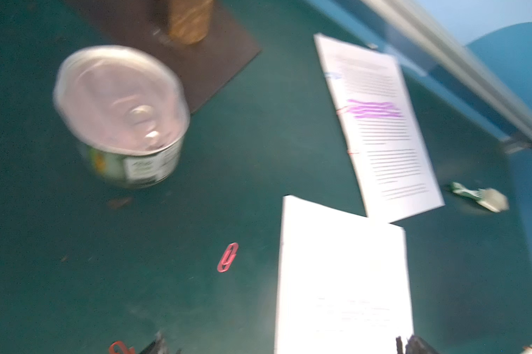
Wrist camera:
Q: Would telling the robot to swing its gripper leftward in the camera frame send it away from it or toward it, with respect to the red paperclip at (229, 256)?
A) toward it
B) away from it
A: A
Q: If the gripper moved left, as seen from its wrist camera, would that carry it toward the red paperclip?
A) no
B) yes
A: B
